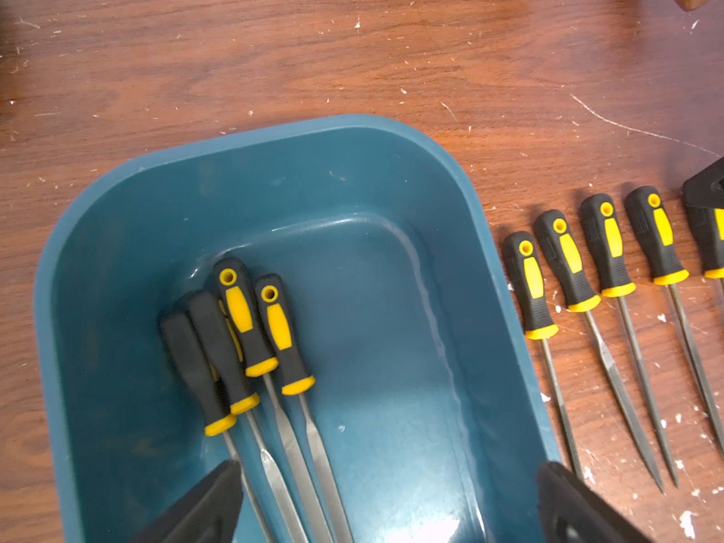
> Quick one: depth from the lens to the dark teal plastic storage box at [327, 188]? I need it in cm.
It's about 17.1 centimeters away.
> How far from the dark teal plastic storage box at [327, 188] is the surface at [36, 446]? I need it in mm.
Close to 191 millimeters.
